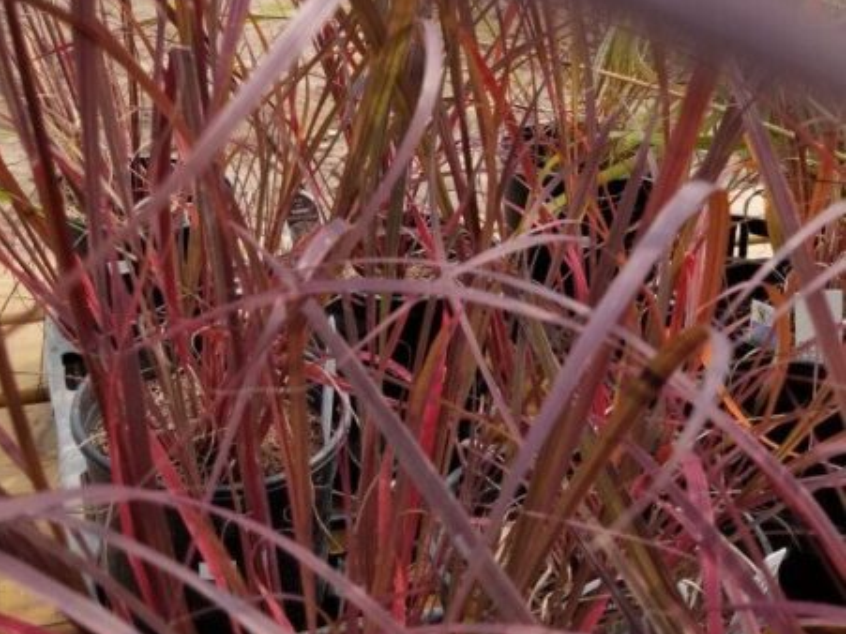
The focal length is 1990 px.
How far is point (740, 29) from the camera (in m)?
0.757
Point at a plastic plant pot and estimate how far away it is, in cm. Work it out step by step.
Location: (229, 501)
Endpoints: (94, 511), (329, 514)
Span in pixels = √((329 − 94)² + (514 − 511)²) = 235 px
Actual span ≈ 21.0 cm
Depth = focal length × actual span / span in pixels = 1990 × 21.0 / 235 = 177.8 cm
